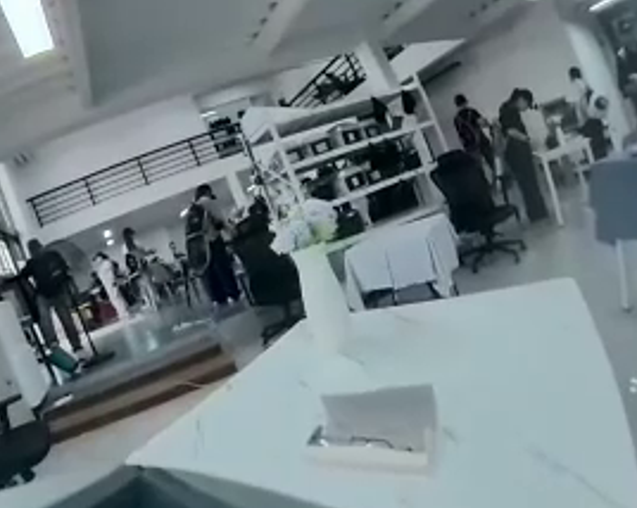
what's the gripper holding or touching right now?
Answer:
Nothing that I can see.
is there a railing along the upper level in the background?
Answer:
Yes, a dark one.
What's the z-distance of the open case near (379,423) from the camera?
Answer:
0.48 meters
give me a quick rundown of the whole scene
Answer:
A white table fills the foreground, with a white vase of pale flowers and an open light-coloured case on it. Behind it is a large, bright room with black office chairs, white shelving and several people standing around. The view is tilted and a bit blurry.
